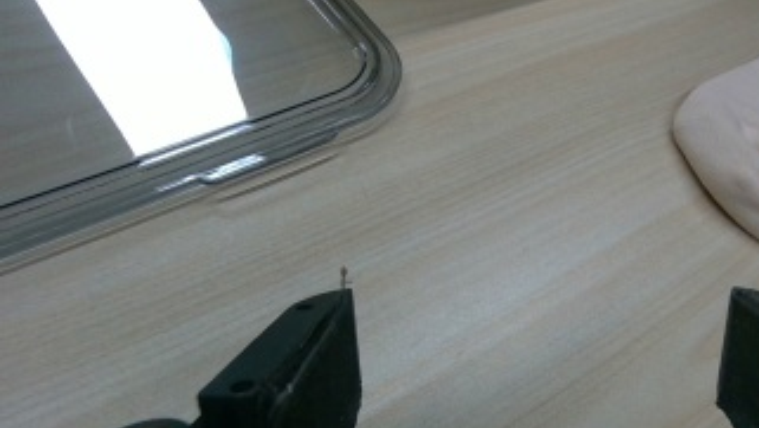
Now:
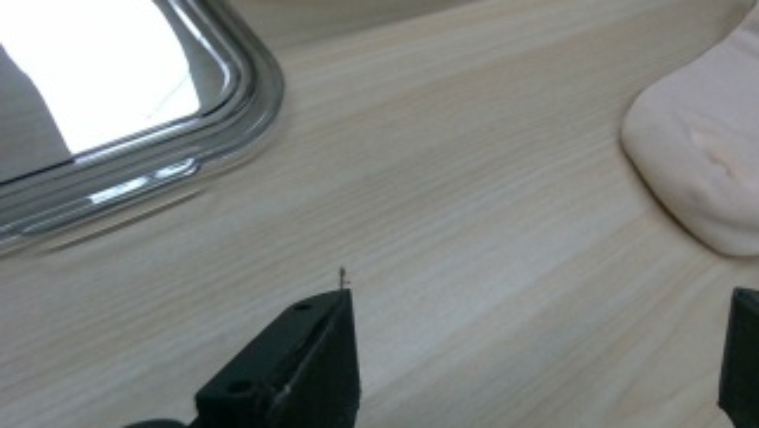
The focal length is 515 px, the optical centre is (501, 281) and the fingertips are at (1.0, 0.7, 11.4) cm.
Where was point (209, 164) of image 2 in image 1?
[343, 132]
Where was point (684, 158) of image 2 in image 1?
[733, 150]
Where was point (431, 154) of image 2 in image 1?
[527, 128]
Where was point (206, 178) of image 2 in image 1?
[339, 144]
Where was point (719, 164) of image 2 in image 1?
out of view
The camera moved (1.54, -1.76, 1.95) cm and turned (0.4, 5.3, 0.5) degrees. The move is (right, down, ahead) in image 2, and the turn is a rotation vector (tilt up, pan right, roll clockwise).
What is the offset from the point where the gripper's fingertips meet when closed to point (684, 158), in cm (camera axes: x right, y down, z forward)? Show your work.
Match in image 1: (733, 150)
Lens distortion: small
With the camera's turn undone = (733, 150) rotated by (-0.4, -5.3, -0.5) degrees = (676, 157)
Disparity in x = 676 - 684 = -8 px, too small to triangulate
Depth ≈ 19.3 cm
Right of the camera = (x - centre x) * depth / focal length = (684 - 501) * 19.3 / 515 = 6.9 cm
Down from the camera = (y - centre y) * depth / focal length = (158 - 281) * 19.3 / 515 = -4.6 cm
Offset = (right, down, depth) - fingertips = (6.9, -4.6, 19.3) - (1.0, 0.7, 11.4) = (5.9, -5.3, 7.9) cm
Would the fingertips close on that exact spot? no
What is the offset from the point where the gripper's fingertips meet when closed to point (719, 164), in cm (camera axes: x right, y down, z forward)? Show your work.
Match in image 1: out of view, so can't triangulate
Depth ≈ 19.7 cm
Right of the camera = (x - centre x) * depth / focal length = (719 - 501) * 19.7 / 515 = 8.3 cm
Down from the camera = (y - centre y) * depth / focal length = (164 - 281) * 19.7 / 515 = -4.5 cm
Offset = (right, down, depth) - fingertips = (8.3, -4.5, 19.7) - (1.0, 0.7, 11.4) = (7.3, -5.2, 8.3) cm
Would the fingertips close on that exact spot? no
